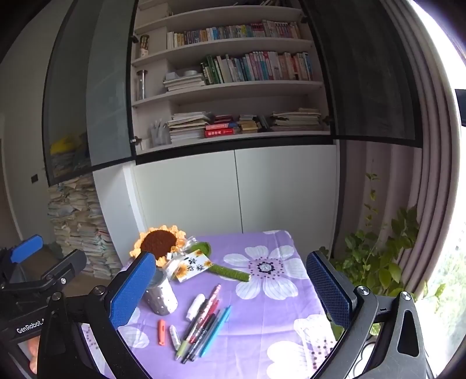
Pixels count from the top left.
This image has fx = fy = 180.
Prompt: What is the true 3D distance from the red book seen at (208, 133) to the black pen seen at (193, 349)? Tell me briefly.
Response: My estimate is 80.3 centimetres.

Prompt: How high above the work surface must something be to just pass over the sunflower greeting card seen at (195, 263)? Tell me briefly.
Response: Its top is 3.5 centimetres up.

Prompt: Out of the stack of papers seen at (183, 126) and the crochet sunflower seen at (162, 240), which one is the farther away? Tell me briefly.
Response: That's the stack of papers.

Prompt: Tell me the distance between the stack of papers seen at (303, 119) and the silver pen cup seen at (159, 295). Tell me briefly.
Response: It's about 99.4 centimetres.

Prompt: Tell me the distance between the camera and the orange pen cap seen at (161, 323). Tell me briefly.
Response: About 30.2 centimetres.

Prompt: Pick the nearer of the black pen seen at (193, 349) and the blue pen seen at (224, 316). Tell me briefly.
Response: It's the black pen.

